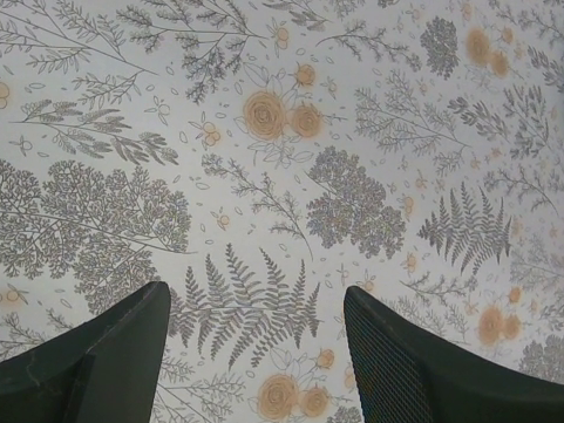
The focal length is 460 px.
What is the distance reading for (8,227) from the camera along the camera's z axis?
0.282m

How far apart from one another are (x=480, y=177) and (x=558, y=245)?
18.2cm

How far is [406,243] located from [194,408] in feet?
0.843

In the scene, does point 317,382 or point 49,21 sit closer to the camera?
point 49,21

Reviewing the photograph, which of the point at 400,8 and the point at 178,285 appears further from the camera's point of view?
the point at 400,8

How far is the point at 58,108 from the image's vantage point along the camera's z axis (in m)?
0.299

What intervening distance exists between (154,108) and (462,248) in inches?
14.14

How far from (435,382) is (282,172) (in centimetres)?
32.3

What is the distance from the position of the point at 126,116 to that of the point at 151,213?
7.1 cm

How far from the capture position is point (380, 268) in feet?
1.467

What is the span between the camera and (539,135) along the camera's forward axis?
58.7 cm

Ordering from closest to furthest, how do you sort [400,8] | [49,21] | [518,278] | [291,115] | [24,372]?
[24,372] < [49,21] < [291,115] < [400,8] < [518,278]

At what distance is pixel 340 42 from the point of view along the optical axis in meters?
0.424

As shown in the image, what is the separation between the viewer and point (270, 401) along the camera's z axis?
1.250 feet

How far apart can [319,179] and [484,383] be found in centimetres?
34.3

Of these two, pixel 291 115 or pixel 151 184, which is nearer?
pixel 151 184

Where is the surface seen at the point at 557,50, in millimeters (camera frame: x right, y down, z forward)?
(348, -202, 608)

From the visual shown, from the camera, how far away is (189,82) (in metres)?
0.348

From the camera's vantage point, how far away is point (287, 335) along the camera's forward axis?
1.284 ft

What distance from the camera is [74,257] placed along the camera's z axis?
0.302 m

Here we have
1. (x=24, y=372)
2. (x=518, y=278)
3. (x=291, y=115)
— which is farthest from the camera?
(x=518, y=278)

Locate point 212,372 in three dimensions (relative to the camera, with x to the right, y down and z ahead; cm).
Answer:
(-5.5, 12.7, 35.4)

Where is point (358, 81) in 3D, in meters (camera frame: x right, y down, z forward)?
(0.070, -0.119, 0.435)
